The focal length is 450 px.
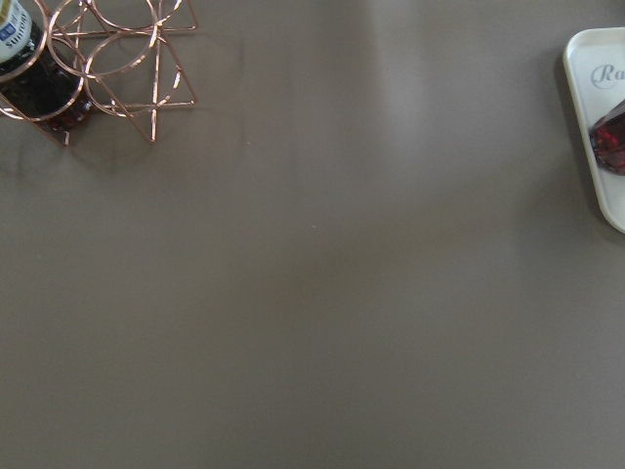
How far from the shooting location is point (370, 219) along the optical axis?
1.419 feet

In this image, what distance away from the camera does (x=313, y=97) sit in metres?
0.465

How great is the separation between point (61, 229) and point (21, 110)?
112 mm

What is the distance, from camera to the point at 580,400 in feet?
1.278

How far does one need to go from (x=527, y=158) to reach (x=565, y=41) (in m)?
0.145

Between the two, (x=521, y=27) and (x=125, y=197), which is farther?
(x=521, y=27)

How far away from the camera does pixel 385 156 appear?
1.470 feet

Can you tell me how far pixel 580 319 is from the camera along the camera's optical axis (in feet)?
1.334

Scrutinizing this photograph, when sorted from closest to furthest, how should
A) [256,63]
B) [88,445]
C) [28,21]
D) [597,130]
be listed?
1. [28,21]
2. [88,445]
3. [597,130]
4. [256,63]

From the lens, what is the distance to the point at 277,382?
0.397 m

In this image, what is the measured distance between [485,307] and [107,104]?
41.9 cm

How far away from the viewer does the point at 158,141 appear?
45.6cm

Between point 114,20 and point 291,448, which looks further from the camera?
point 114,20

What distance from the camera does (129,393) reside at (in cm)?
39.7

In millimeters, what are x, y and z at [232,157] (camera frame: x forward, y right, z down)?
(450, -79, -79)

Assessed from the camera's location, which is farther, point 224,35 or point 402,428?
point 224,35

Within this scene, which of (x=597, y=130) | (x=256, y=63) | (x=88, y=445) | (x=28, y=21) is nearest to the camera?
(x=28, y=21)

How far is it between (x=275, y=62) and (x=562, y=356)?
395 mm

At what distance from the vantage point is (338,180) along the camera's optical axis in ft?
1.453

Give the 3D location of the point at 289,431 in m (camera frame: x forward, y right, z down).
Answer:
(0.387, -0.020, 0.165)

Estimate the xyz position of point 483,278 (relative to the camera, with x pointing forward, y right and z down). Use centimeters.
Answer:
(41.7, 15.7, 3.8)

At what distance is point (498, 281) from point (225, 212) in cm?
26.3

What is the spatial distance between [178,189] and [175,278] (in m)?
0.088
